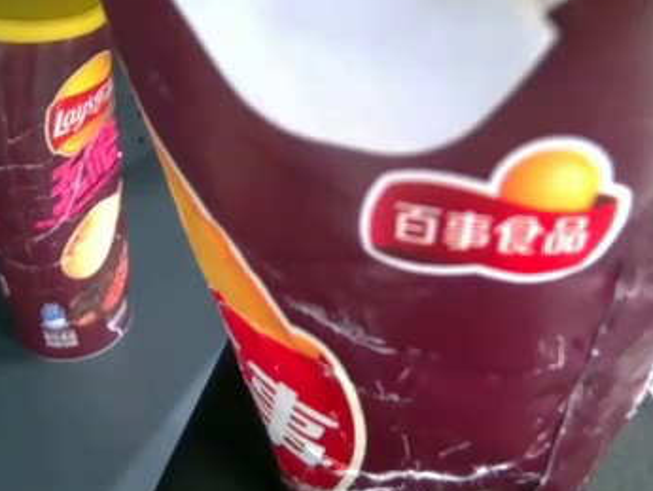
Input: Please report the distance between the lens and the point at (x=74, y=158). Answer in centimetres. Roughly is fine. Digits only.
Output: 29
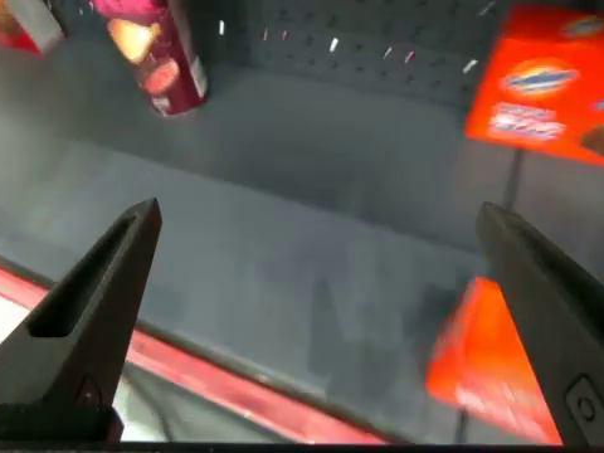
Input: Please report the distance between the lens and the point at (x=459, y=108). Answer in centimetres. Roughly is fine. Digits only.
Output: 41
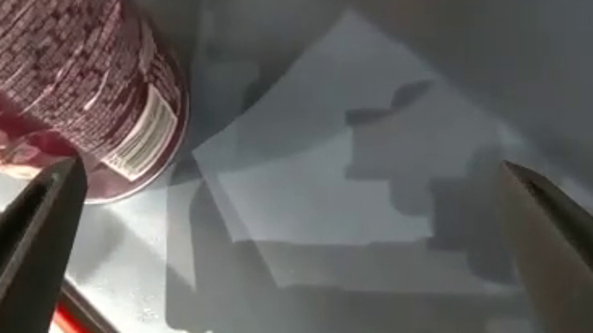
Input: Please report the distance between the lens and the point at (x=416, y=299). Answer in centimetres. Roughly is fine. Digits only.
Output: 19
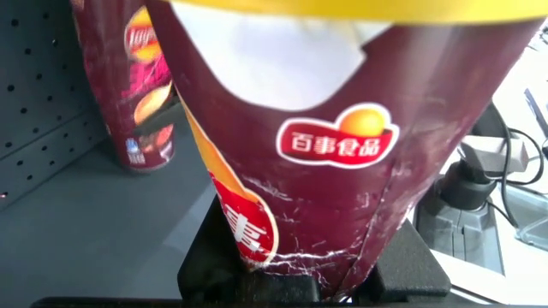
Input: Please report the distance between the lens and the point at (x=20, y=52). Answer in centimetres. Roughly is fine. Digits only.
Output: 23
